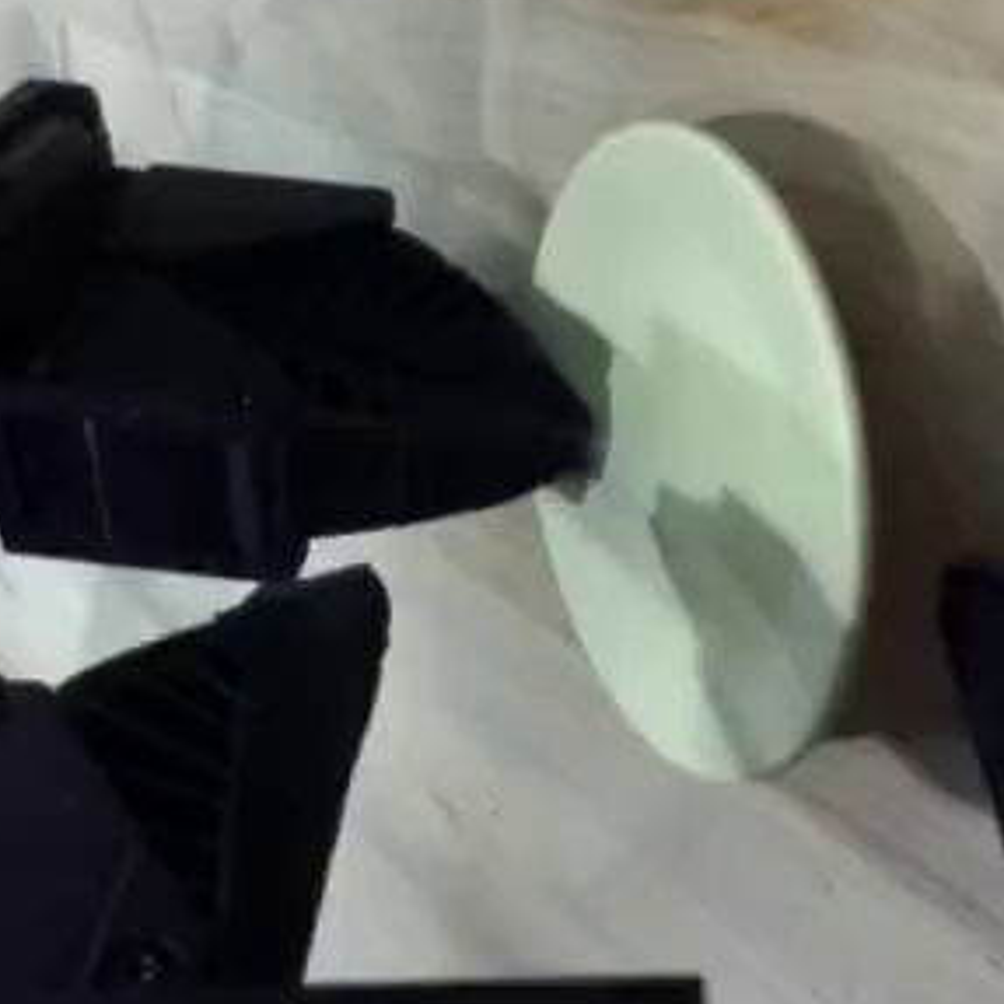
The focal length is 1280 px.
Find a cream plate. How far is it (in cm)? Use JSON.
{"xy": [708, 536], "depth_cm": 22.2}
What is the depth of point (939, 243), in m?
0.197
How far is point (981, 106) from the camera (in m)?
0.188
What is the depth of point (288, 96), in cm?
32.7
